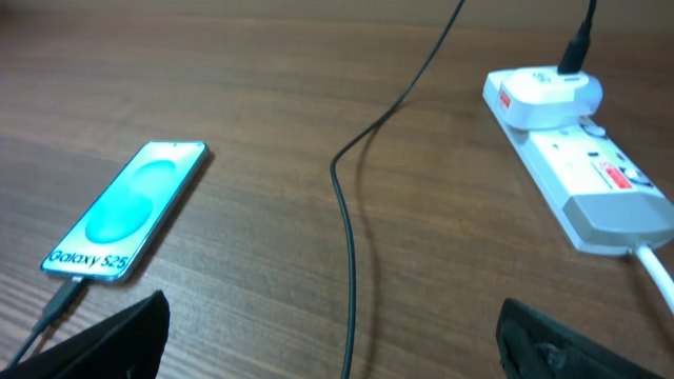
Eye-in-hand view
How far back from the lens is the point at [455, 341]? The point at [455, 341] sits about 18.5 centimeters away.
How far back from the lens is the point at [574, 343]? The point at [574, 343] sits about 6.7 centimeters away.
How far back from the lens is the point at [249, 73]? The point at [249, 73] sits about 43.8 centimeters away.
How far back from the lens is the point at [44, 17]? The point at [44, 17] sits about 69.0 centimeters away.
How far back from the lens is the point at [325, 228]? The point at [325, 228] sits about 24.7 centimeters away.
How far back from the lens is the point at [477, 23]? The point at [477, 23] sits about 49.0 centimeters away.
